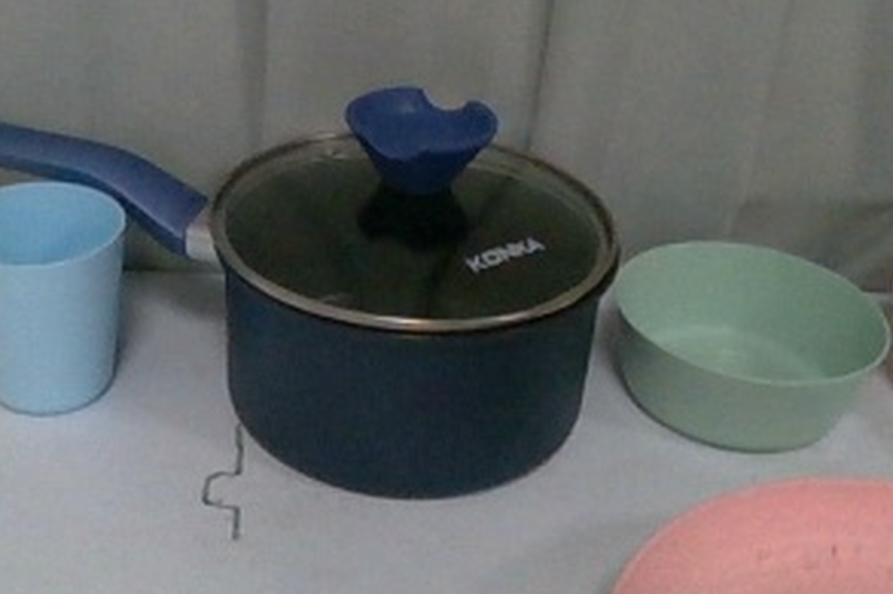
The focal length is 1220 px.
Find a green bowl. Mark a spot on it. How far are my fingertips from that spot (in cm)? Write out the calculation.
Where the fingertips would meet: pixel (389, 542), depth ≈ 10.2 cm
Green bowl: pixel (748, 345), depth ≈ 60.4 cm
Forward = object depth − fingertip depth = 60.4 − 10.2 = 50.2 cm
Right of the fingertips ≈ 22.3 cm
Down from the fingertips ≈ 0.8 cm
Total distance = √(forward² + right² + down²) = √(50.2² + 22.3² + 0.8²) = 54.9 cm
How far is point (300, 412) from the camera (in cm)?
49.4
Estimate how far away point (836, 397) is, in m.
0.52
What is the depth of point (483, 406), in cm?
47.6
